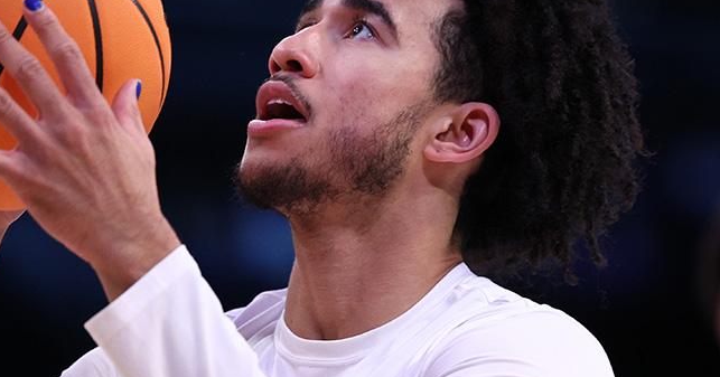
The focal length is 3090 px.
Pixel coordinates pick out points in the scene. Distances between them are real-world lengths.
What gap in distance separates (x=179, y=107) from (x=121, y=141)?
12.0 meters

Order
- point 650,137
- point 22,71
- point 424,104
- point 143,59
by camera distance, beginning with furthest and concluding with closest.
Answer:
point 650,137 > point 424,104 > point 143,59 > point 22,71

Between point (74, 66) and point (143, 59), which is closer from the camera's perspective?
point (74, 66)

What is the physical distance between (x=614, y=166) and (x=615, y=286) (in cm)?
1095

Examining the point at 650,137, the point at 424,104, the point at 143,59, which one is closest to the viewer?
the point at 143,59

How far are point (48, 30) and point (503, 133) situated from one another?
2342mm

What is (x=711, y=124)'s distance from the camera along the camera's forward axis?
57.3ft

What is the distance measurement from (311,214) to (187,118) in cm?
1043

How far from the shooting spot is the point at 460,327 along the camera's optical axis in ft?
17.9

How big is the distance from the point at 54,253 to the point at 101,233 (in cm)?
1232

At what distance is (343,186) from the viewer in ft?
19.4

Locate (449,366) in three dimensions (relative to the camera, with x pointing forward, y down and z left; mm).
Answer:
(5156, 296, -149)

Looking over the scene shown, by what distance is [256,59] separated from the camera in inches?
620

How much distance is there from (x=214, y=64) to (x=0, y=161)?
1180 cm

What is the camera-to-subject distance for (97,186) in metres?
4.21

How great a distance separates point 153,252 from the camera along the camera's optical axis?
432 cm

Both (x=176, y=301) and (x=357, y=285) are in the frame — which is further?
(x=357, y=285)

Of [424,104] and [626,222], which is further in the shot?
[626,222]

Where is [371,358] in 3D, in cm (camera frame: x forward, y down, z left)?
(569, 31, -2)

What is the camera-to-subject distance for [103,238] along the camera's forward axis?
424cm

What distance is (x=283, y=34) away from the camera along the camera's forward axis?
15.8m

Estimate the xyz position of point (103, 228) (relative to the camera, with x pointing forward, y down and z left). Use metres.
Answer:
(4.24, 0.06, 0.35)

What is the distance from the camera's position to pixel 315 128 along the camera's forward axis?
19.2ft
